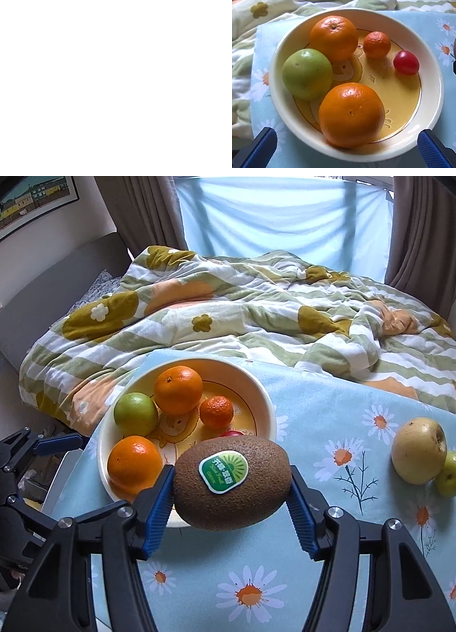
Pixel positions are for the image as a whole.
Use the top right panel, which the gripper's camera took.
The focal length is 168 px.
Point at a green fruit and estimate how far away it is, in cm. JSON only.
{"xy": [307, 74], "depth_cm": 14.8}
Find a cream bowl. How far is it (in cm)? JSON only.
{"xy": [436, 105], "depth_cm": 16.2}
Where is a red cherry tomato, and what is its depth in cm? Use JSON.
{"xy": [406, 63], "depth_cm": 19.3}
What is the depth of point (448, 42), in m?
0.270
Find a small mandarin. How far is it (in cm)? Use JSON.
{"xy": [377, 44], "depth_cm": 19.6}
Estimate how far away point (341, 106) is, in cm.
13.0
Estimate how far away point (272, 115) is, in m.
0.172
